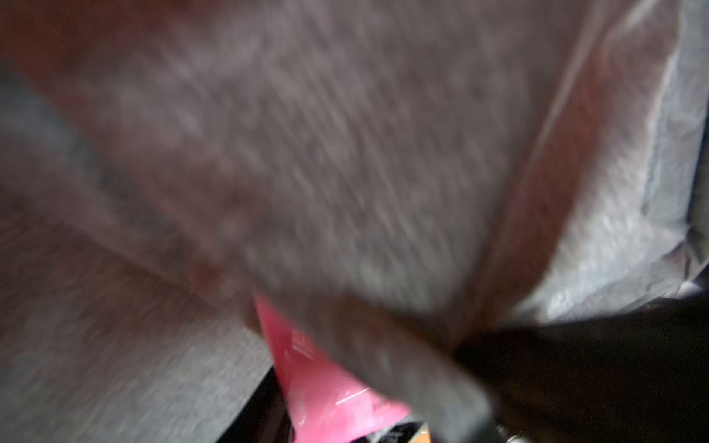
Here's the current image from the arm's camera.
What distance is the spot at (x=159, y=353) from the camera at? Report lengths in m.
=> 0.090 meters or so.
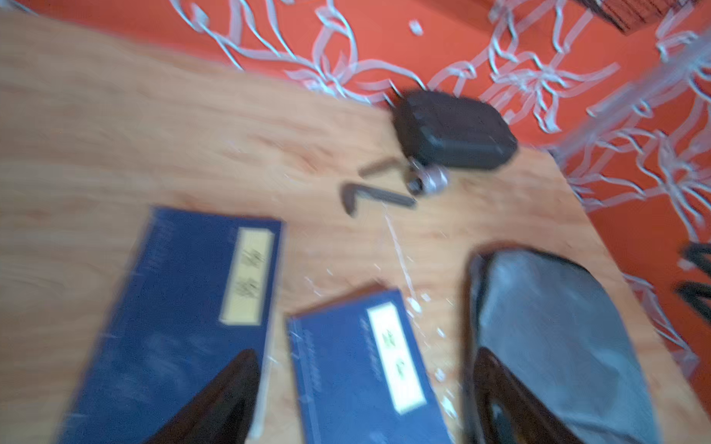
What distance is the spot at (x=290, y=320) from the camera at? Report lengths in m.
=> 0.271 meters or so.
